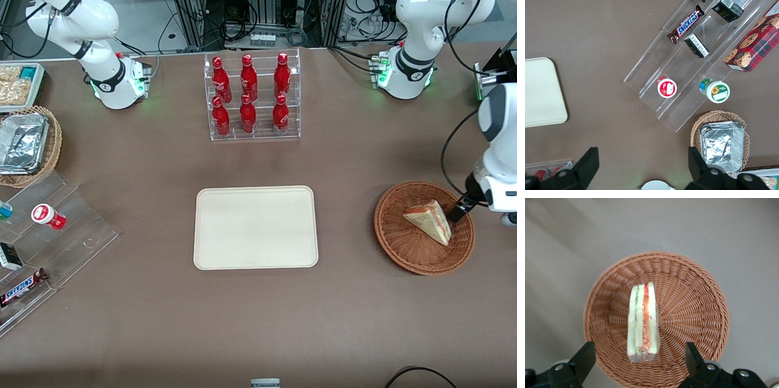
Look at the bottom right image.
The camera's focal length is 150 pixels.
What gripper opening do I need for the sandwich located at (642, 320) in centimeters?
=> 5.2 centimeters
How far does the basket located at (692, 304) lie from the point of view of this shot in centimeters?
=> 34.4 centimeters
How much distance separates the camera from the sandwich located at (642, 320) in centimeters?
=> 26.4 centimeters
